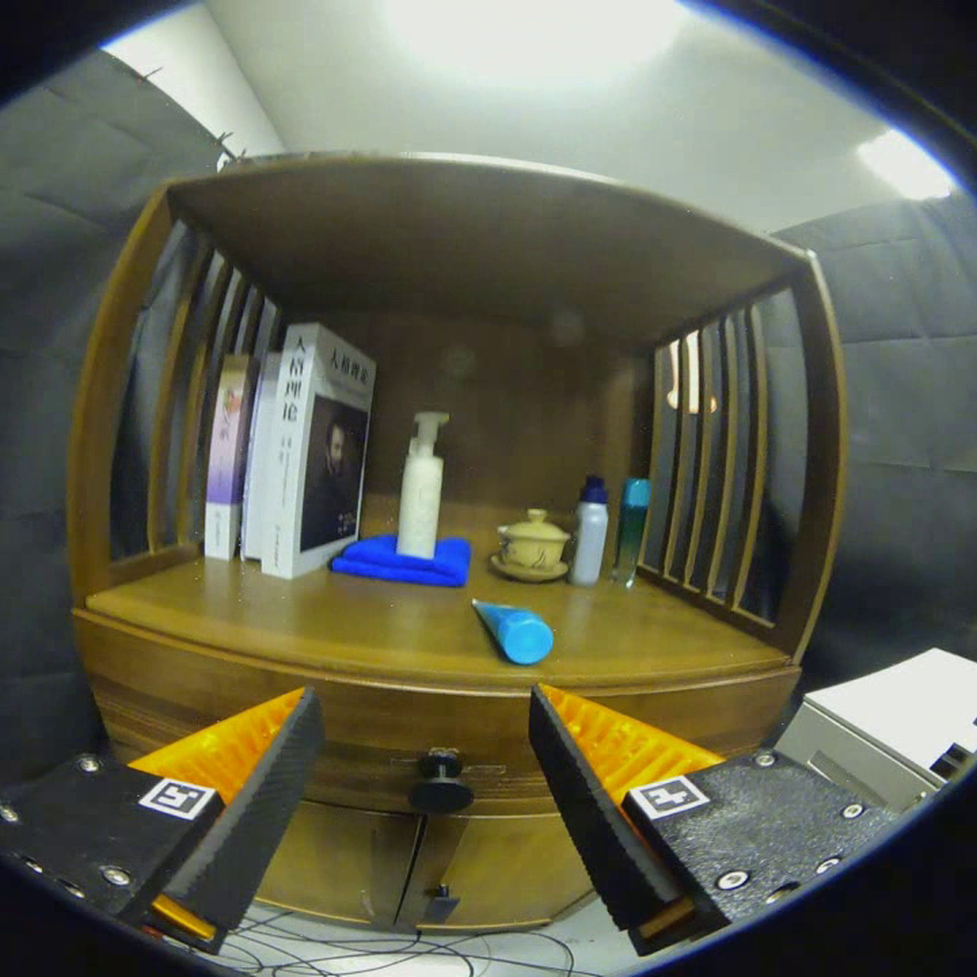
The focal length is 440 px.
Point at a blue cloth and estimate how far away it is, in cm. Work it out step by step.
Position in the image: (367, 561)
Endpoints: (337, 557), (470, 563)
Apparent span = sqrt((470 - 337)^2 + (563 - 557)^2) = 133 px
Actual span: about 13.6 cm
Depth = focal length * actual span / apparent span = 440 * 13.6 / 133 = 45.0 cm
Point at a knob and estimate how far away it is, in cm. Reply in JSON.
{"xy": [440, 795], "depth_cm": 18.8}
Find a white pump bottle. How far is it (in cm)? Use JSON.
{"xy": [421, 483], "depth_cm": 47.8}
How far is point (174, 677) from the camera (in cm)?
22.8
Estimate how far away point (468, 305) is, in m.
0.508
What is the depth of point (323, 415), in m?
0.412
